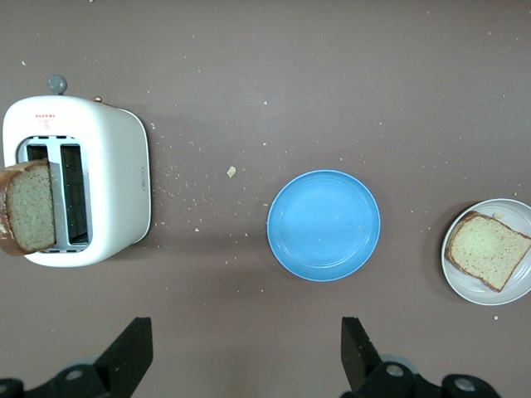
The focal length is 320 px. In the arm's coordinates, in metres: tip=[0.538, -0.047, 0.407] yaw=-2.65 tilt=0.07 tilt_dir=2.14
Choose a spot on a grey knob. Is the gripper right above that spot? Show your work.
Grey knob: at (56, 82)
Where the gripper would land: (261, 200)
Error right in the image ~ -0.257 m
Error up in the image ~ 0.179 m
Image right, in the arm's axes = (cos(yaw), sin(yaw)) = (cos(-2.65), sin(-2.65)) = (-0.882, -0.472)
Image up, in the arm's axes = (-sin(yaw), cos(yaw)) = (0.472, -0.882)
Move = error right * image right + error up * image up = -0.257 * (-0.882, -0.472) + 0.179 * (0.472, -0.882) = (0.311, -0.037) m
Target = tip + move = (0.538, -0.047) + (0.311, -0.037) = (0.849, -0.084) m
Distance to move = sqrt(0.311**2 + (-0.037)**2) = 0.313 m
Lined up (within 0.02 m)? 0.313 >= 0.02, so no
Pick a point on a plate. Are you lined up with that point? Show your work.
Plate: at (323, 220)
Where the gripper would land: (261, 200)
Error right in the image ~ 0.112 m
Error up in the image ~ -0.036 m
Image right, in the arm's axes = (cos(yaw), sin(yaw)) = (cos(-2.65), sin(-2.65)) = (-0.882, -0.472)
Image up, in the arm's axes = (-sin(yaw), cos(yaw)) = (0.472, -0.882)
Move = error right * image right + error up * image up = 0.112 * (-0.882, -0.472) + (-0.036) * (0.472, -0.882) = (-0.116, -0.021) m
Target = tip + move = (0.538, -0.047) + (-0.116, -0.021) = (0.422, -0.068) m
Distance to move = sqrt((-0.116)**2 + (-0.021)**2) = 0.118 m
Lined up (within 0.02 m)? 0.118 >= 0.02, so no
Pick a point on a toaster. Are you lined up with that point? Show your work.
Toaster: at (93, 141)
Where the gripper would land: (261, 200)
Error right in the image ~ -0.206 m
Error up in the image ~ 0.103 m
Image right, in the arm's axes = (cos(yaw), sin(yaw)) = (cos(-2.65), sin(-2.65)) = (-0.882, -0.472)
Image up, in the arm's axes = (-sin(yaw), cos(yaw)) = (0.472, -0.882)
Move = error right * image right + error up * image up = -0.206 * (-0.882, -0.472) + 0.103 * (0.472, -0.882) = (0.230, 0.006) m
Target = tip + move = (0.538, -0.047) + (0.230, 0.006) = (0.768, -0.041) m
Distance to move = sqrt(0.230**2 + 0.006**2) = 0.230 m
Lined up (within 0.02 m)? 0.230 >= 0.02, so no
